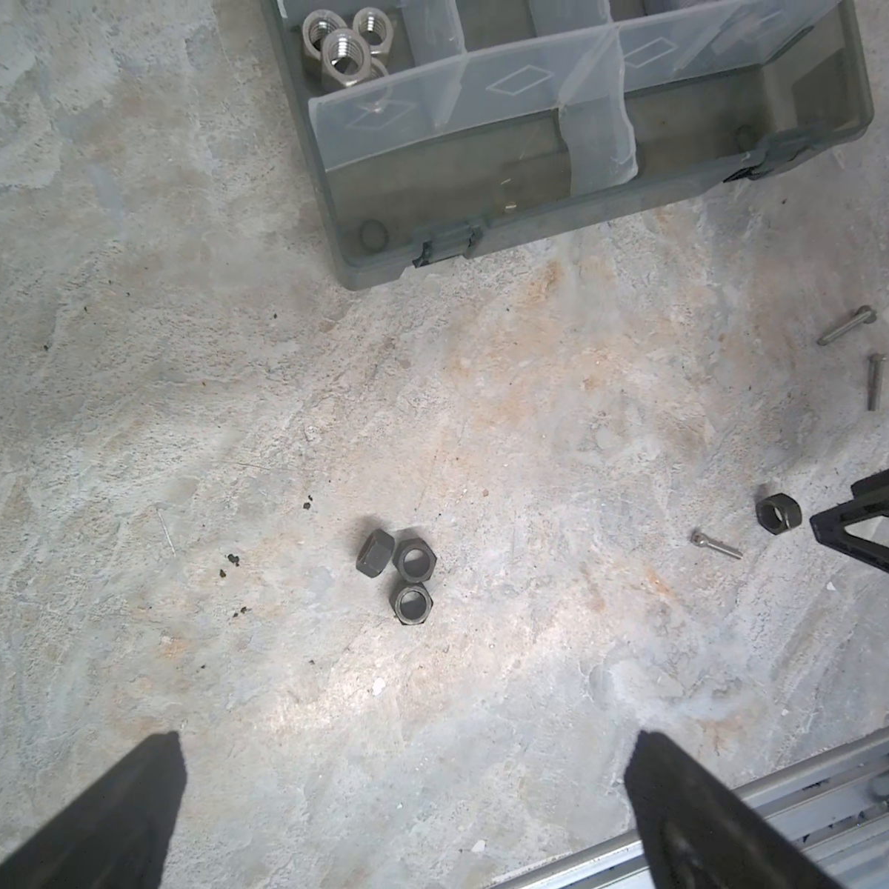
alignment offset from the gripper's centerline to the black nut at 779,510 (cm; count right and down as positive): 23.1, 6.9
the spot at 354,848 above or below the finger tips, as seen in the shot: below
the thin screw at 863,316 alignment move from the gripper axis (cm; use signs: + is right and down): 29.9, -2.7
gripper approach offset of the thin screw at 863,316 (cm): 26.4
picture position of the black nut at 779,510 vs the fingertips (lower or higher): higher
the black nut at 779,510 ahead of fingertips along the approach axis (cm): 19.7
